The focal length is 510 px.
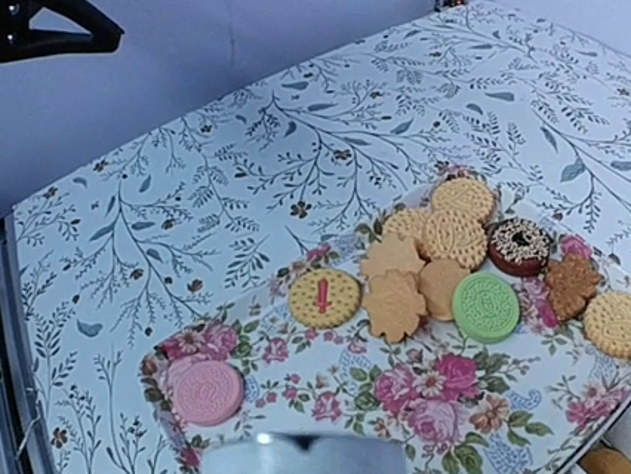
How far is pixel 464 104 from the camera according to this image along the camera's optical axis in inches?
18.85

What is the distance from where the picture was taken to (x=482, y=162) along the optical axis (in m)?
0.415

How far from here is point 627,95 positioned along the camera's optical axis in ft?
1.494

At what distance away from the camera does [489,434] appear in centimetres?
25.1

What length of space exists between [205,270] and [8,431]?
0.646 feet

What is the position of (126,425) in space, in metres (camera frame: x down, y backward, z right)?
(0.121, -0.293, -0.121)

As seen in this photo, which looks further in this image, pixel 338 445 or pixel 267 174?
pixel 267 174

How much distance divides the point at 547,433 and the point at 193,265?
27.7 cm

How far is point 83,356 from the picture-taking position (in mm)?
338

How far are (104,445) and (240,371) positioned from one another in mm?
103

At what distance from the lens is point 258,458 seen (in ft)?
0.237

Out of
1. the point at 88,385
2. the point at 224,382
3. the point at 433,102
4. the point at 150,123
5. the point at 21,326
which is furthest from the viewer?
the point at 150,123

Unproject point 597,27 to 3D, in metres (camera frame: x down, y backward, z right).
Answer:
(-0.268, -0.536, 0.358)

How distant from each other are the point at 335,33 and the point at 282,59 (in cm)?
9.1

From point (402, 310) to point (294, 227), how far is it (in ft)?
0.432

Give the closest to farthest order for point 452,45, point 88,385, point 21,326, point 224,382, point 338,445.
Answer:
point 338,445, point 224,382, point 88,385, point 21,326, point 452,45

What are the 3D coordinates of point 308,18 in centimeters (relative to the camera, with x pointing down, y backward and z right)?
(-29.7, -64.4, -0.8)

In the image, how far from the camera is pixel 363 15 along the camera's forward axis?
68.7cm

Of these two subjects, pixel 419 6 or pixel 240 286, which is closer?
pixel 240 286

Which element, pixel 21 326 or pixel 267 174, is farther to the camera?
pixel 267 174

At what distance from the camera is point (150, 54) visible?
0.559 metres

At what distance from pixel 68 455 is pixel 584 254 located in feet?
1.220

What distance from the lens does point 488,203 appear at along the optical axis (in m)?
0.359
